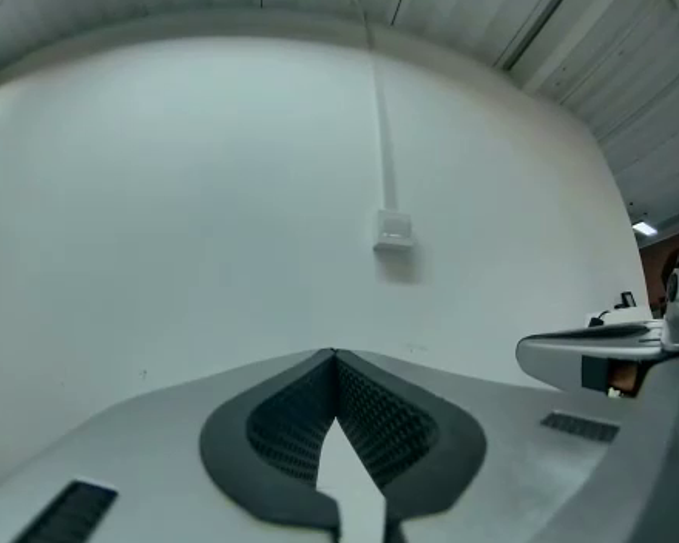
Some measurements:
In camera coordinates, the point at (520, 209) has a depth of 67 centimeters.
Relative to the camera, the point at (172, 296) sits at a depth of 43 centimeters.
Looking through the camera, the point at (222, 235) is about 47 centimeters away.
